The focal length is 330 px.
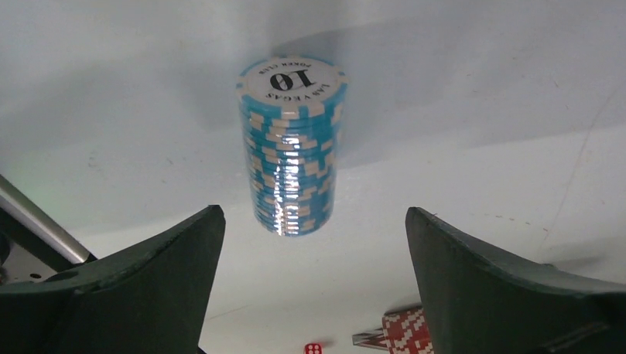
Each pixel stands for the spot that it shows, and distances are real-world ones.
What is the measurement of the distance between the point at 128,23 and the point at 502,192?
0.212 meters

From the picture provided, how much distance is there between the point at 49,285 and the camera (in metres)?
0.066

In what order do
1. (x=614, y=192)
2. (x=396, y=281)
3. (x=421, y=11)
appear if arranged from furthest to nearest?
(x=396, y=281)
(x=614, y=192)
(x=421, y=11)

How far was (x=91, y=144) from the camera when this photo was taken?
0.159 meters

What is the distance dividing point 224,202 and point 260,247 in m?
0.049

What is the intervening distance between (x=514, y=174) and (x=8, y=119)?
25.7 centimetres

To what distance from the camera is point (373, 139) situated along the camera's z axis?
0.549 feet

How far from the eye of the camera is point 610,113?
16.6 cm

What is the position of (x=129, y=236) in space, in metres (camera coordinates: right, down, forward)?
(-0.115, 0.038, 0.209)

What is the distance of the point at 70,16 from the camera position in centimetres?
11.9

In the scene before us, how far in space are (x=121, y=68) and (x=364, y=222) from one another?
155mm

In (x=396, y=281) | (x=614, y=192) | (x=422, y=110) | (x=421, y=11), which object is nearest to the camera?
(x=421, y=11)

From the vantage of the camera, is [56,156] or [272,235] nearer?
[56,156]

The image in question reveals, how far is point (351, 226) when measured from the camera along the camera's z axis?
0.215 meters

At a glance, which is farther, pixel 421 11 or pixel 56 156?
pixel 56 156

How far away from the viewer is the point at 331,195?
150mm

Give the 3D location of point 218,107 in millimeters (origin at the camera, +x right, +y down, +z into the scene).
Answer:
(-42, -31, 149)

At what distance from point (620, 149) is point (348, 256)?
0.173 metres

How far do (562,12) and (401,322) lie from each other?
0.259 metres

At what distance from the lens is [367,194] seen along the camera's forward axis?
19.5 cm

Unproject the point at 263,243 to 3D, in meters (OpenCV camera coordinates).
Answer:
(-0.033, 0.044, 0.221)

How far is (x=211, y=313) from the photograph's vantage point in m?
0.287

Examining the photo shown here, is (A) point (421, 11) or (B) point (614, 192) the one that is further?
(B) point (614, 192)
